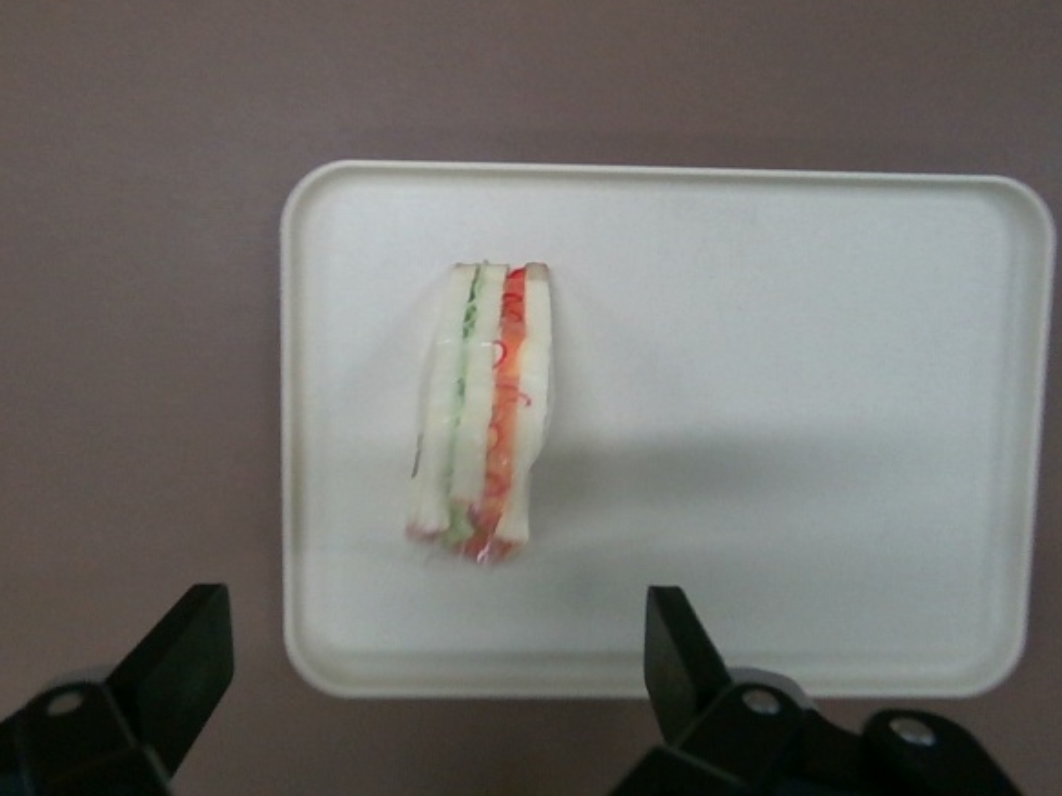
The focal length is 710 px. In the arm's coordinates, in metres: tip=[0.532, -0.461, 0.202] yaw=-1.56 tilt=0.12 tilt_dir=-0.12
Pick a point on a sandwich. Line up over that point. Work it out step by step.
Sandwich: at (483, 410)
Going straight down, the gripper lands at: (458, 501)
Error right in the picture ≈ 0.009 m
Error up in the picture ≈ 0.030 m
Picture right, in the arm's axes = (cos(yaw), sin(yaw)) = (cos(-1.56), sin(-1.56)) = (0.011, -1.000)
Picture up, in the arm's axes = (-sin(yaw), cos(yaw)) = (1.000, 0.011)
Move = error right × picture right + error up × picture up = 0.009 × (0.011, -1.000) + 0.030 × (1.000, 0.011) = (0.030, -0.009) m
Goal = tip + move = (0.532, -0.461) + (0.030, -0.009) = (0.562, -0.470) m
Length of the move = √(0.030² + (-0.009)²) = 0.031 m
Lined up already (within 0.02 m)? 0.031 ≥ 0.02, so no
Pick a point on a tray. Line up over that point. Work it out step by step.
Tray: at (784, 379)
Going straight down, the gripper lands at: (458, 501)
Error right in the picture ≈ 0.161 m
Error up in the picture ≈ 0.034 m
Picture right, in the arm's axes = (cos(yaw), sin(yaw)) = (cos(-1.56), sin(-1.56)) = (0.011, -1.000)
Picture up, in the arm's axes = (-sin(yaw), cos(yaw)) = (1.000, 0.011)
Move = error right × picture right + error up × picture up = 0.161 × (0.011, -1.000) + 0.034 × (1.000, 0.011) = (0.036, -0.161) m
Goal = tip + move = (0.532, -0.461) + (0.036, -0.161) = (0.568, -0.622) m
Length of the move = √(0.036² + (-0.161)²) = 0.165 m
Lined up already (within 0.02 m)? 0.165 ≥ 0.02, so no
